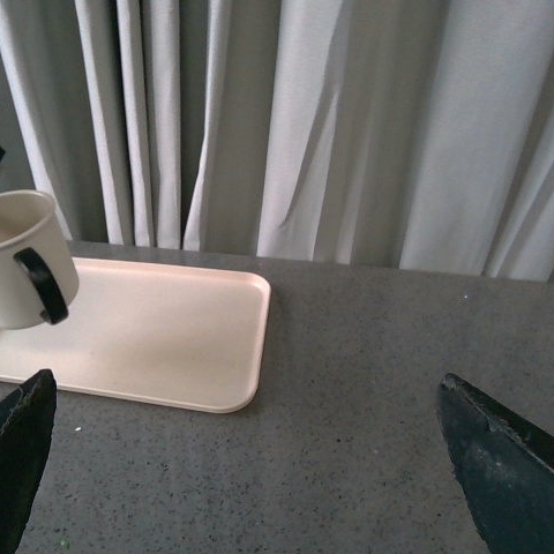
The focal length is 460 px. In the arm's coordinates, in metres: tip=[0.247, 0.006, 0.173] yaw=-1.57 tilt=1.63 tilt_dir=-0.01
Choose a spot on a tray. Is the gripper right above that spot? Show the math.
Tray: pixel (169, 335)
Going straight down, the gripper lands: below the image
Error right in the image ≈ -0.056 m
Error up in the image ≈ 0.340 m
Image right, in the arm's axes = (cos(yaw), sin(yaw)) = (cos(-1.57), sin(-1.57)) = (0.001, -1.000)
Image up, in the arm's axes = (-sin(yaw), cos(yaw)) = (1.000, 0.001)
Move = error right × image right + error up × image up = -0.056 × (0.001, -1.000) + 0.340 × (1.000, 0.001) = (0.340, 0.056) m
Goal = tip + move = (0.247, 0.006) + (0.340, 0.056) = (0.587, 0.062) m
Length of the move = √(0.340² + 0.056²) = 0.345 m
Lined up (within 0.02 m)? 0.345 ≥ 0.02, so no
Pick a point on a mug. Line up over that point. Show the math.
Mug: pixel (20, 277)
Going straight down, the gripper lands: below the image
Error right in the image ≈ -0.150 m
Error up in the image ≈ 0.227 m
Image right, in the arm's axes = (cos(yaw), sin(yaw)) = (cos(-1.57), sin(-1.57)) = (0.001, -1.000)
Image up, in the arm's axes = (-sin(yaw), cos(yaw)) = (1.000, 0.001)
Move = error right × image right + error up × image up = -0.150 × (0.001, -1.000) + 0.227 × (1.000, 0.001) = (0.227, 0.150) m
Goal = tip + move = (0.247, 0.006) + (0.227, 0.150) = (0.474, 0.156) m
Length of the move = √(0.227² + 0.150²) = 0.272 m
Already lined up (within 0.02 m)? 0.272 ≥ 0.02, so no
